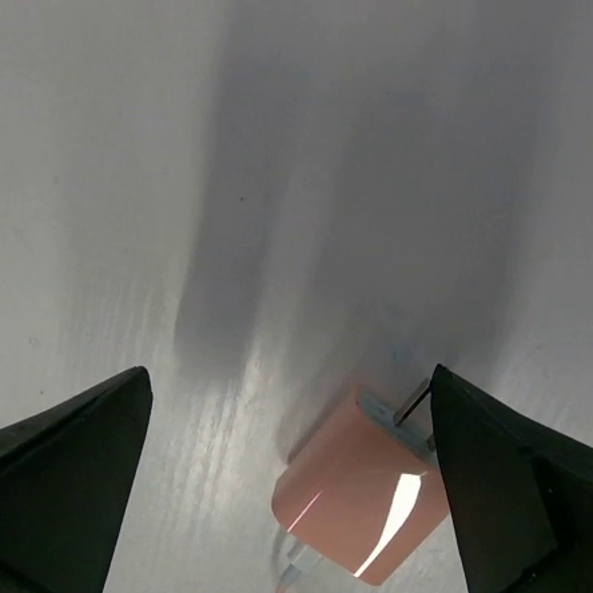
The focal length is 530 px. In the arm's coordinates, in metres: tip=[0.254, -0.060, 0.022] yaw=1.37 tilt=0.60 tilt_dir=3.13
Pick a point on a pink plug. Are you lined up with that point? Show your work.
Pink plug: pixel (362, 501)
Spot straight below the gripper: (297, 361)
Error right in the picture: about 0.022 m
Error up in the picture: about -0.030 m
Picture right, in the arm's axes = (cos(yaw), sin(yaw)) = (cos(1.37), sin(1.37)) = (0.199, 0.980)
Picture up, in the arm's axes = (-sin(yaw), cos(yaw)) = (-0.980, 0.199)
Move = error right * picture right + error up * picture up = 0.022 * (0.199, 0.980) + (-0.030) * (-0.980, 0.199) = (0.034, 0.016) m
New position = tip + move = (0.254, -0.060) + (0.034, 0.016) = (0.288, -0.044) m
Length of the move = sqrt(0.034^2 + 0.016^2) = 0.038 m
Lined up (within 0.02 m)? 0.038 >= 0.02, so no
